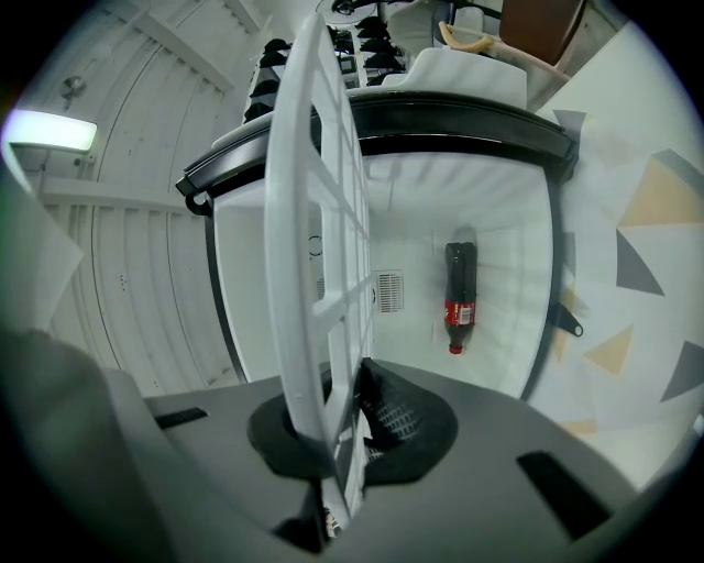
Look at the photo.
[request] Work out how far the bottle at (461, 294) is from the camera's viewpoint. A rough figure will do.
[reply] Depth: 11 in.
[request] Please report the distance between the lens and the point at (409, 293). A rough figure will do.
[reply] Approximately 14 in.
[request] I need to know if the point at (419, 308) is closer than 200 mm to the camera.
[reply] nope
